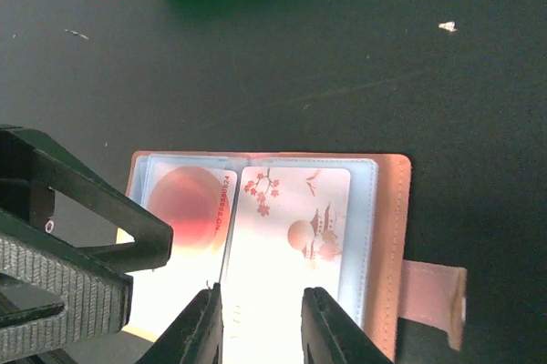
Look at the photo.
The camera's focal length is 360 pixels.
If a push sent the blossom card near (296, 227) sliding toward the red-disc card near (187, 209), which direction would it head from the camera's viewpoint, right or left?
left

In image pixel coordinates, with x growing rightward, does the red-disc card near (187, 209) have a smaller x value than the blossom card near (296, 227)?
yes

